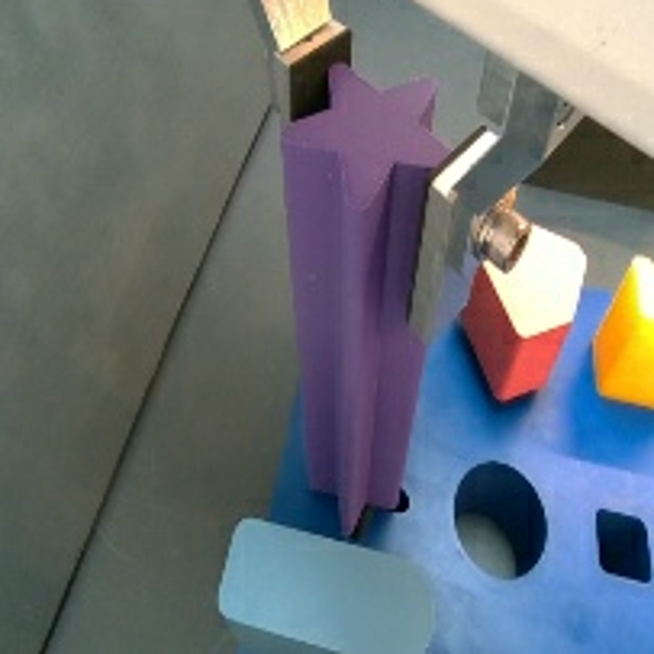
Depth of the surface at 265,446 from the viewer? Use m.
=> ~0.308 m.
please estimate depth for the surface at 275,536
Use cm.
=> ~12.9 cm.
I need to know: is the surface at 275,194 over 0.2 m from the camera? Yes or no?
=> Yes.
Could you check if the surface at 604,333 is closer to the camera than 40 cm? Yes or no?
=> Yes.
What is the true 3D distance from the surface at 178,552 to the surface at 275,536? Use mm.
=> ~174 mm.
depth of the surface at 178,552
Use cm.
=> ~27.9 cm.
